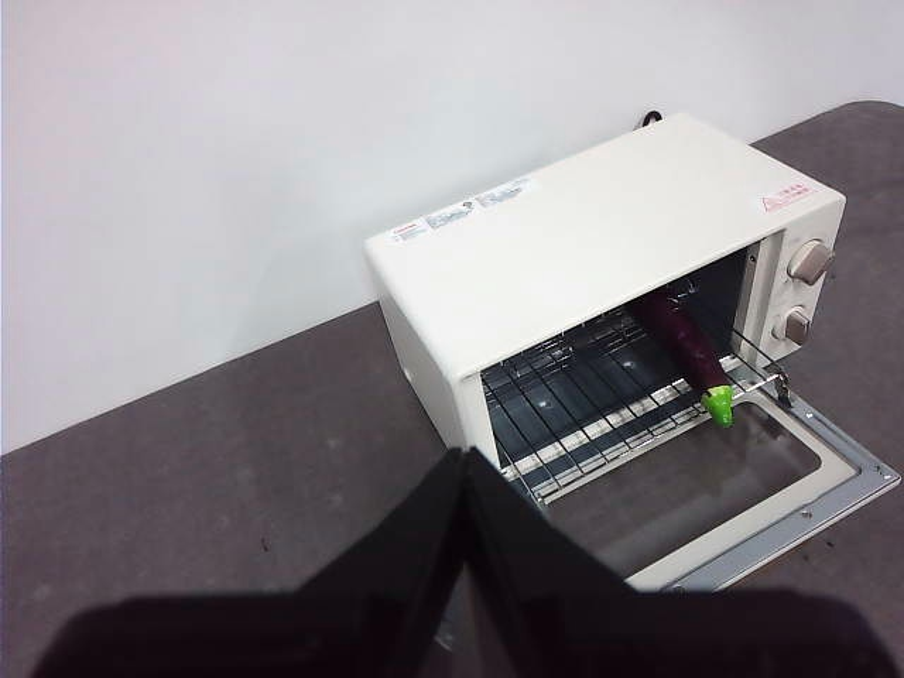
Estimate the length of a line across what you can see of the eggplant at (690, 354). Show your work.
Actual size ≈ 3.4 cm
Opposite edges: (677, 366), (709, 340)
Size in the image = sqrt((709 - 677)^2 + (366 - 340)^2) = 41 px
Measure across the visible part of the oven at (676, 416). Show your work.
Actual size ≈ 40.0 cm
Opposite edges: (572, 157), (740, 576)
Size in the image = sqrt((740 - 572)^2 + (576 - 157)^2) = 451 px
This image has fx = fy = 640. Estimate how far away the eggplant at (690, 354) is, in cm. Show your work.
Depth = focal length * actual size / size in the image = 640 * 3.4 / 41 = 53.1 cm
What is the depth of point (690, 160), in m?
0.600
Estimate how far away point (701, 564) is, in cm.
49.1
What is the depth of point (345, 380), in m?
0.766
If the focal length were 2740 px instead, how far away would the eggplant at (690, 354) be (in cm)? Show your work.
Depth = focal length * actual size / size in the image = 2740 * 3.4 / 41 = 227.2 cm
